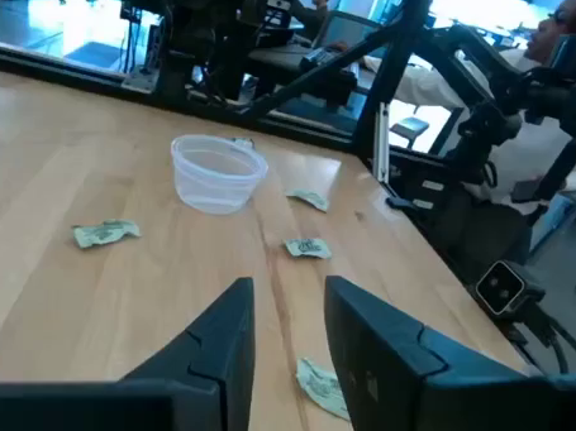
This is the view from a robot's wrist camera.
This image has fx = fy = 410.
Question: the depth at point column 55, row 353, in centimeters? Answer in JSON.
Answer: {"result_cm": 22.9}

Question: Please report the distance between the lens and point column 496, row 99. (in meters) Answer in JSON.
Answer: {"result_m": 0.766}

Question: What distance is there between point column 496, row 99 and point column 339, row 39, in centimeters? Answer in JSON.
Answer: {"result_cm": 210.7}

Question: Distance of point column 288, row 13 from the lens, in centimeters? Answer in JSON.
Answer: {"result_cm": 53.5}

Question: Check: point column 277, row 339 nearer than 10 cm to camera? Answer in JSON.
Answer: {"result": false}

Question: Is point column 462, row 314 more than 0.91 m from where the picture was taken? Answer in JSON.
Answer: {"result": false}

